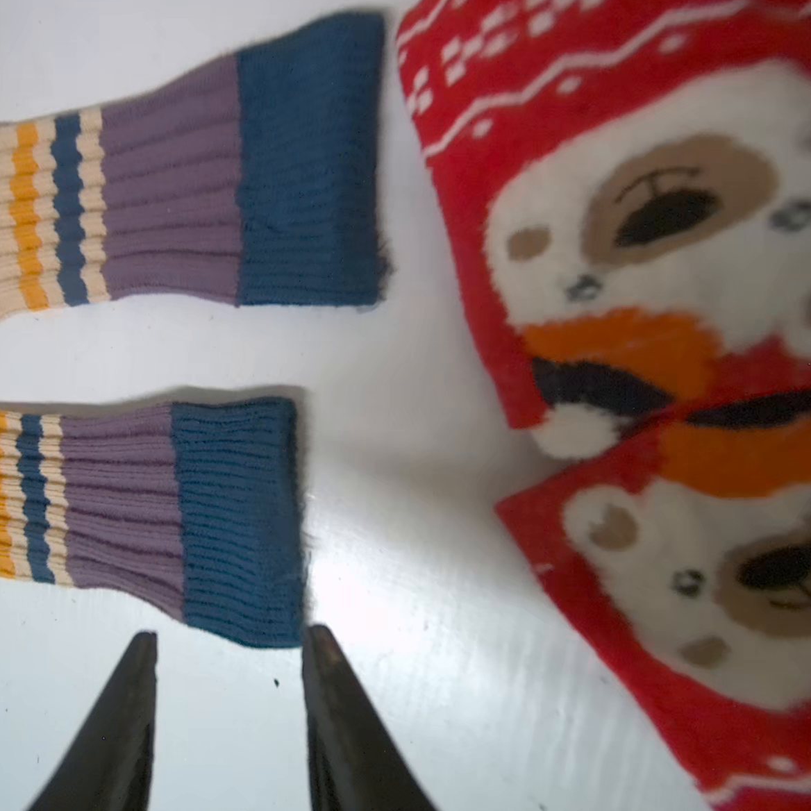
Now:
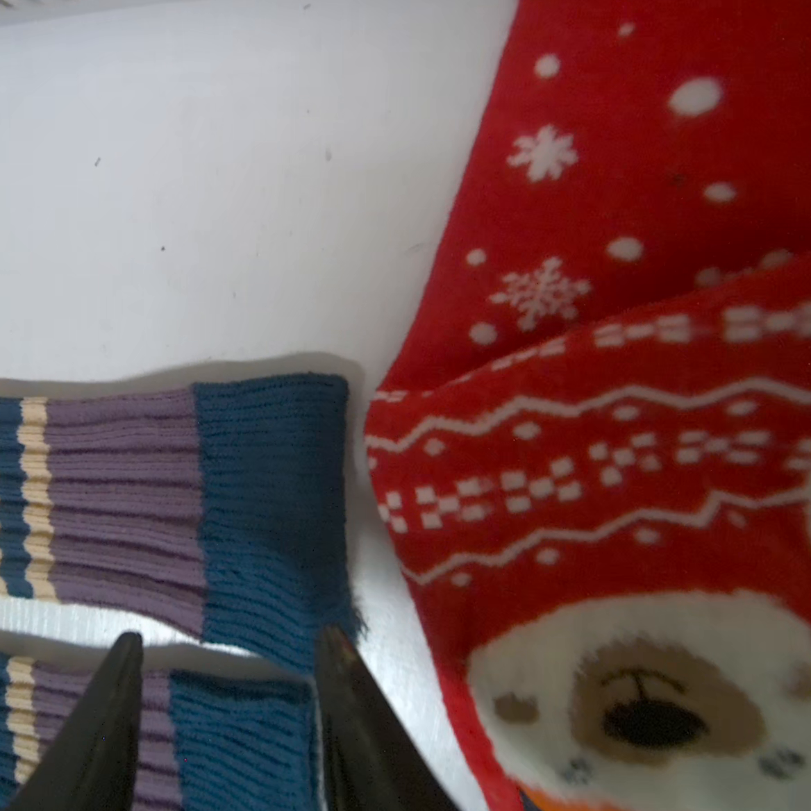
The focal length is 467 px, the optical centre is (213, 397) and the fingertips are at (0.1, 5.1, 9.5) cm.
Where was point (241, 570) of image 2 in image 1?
[275, 222]
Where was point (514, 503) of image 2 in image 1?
[536, 23]
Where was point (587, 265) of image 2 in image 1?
out of view
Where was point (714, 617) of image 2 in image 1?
[737, 92]
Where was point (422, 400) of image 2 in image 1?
out of view
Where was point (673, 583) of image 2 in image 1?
[696, 70]
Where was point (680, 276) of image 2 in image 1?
out of view
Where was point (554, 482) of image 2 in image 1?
out of view
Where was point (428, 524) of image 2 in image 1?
[451, 80]
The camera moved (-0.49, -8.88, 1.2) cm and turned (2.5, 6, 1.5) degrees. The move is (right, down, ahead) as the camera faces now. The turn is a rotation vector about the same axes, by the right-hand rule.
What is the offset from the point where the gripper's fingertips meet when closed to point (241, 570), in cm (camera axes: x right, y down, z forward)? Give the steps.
In image 1: (275, 222)
Lens distortion: small
With the camera's turn undone = (275, 222) rotated by (-2.5, -6, -1.5) degrees = (221, 245)
Disparity in y = 245 − 570 = -325 px
Pixels from centre = 245 − 397 = -152 px
Depth = (focal length × move down − pixels from centre × move ahead) / disparity = (467 × (-8.88) − (-152) × 1.2) / (-325) = (-4146.96 − (-182.4)) / (-325) = -3964.56 / (-325) = 12.2 cm
Right of the camera ≈ 0.7 cm
Down from the camera ≈ 4.2 cm
Offset = (right, down, depth) − fingertips = (0.7, 4.2, 12.2) − (0.1, 5.1, 9.5) = (0.6, -0.9, 2.7) cm
Between the fingers? no
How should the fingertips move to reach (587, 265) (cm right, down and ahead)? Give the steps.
In image 1: out of view, so can't triangulate
Estimated depth ≈ 9.8 cm
Right of the camera ≈ 7.9 cm
Down from the camera ≈ -2.6 cm
Offset = (right, down, depth) − fingertips = (7.9, -2.6, 9.8) − (0.1, 5.1, 9.5) = (7.8, -7.7, 0.3) cm
Between the fingers? no
